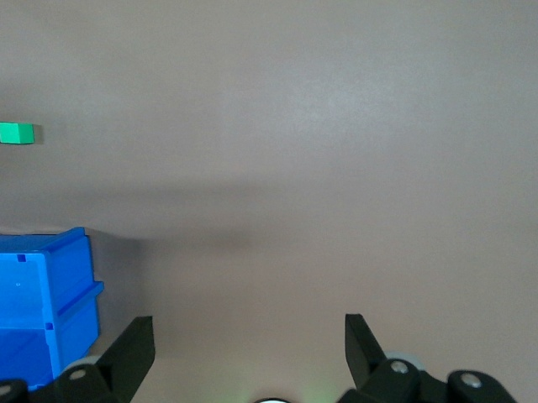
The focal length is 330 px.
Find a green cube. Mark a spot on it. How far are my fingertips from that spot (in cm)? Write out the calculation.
Where the fingertips would meet: pixel (249, 321), depth: about 16.4 cm
Green cube: pixel (17, 133), depth: about 56.7 cm
Ahead = object depth - fingertip depth = 56.7 - 16.4 = 40.3 cm
Right of the fingertips: about -43.6 cm
Down from the fingertips: about -18.3 cm
Distance = sqrt(ahead^2 + right^2 + down^2) = sqrt(40.3^2 + (-43.6)^2 + (-18.3)^2) = 62.1 cm
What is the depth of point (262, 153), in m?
0.598
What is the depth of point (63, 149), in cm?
61.4
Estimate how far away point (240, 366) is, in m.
0.689
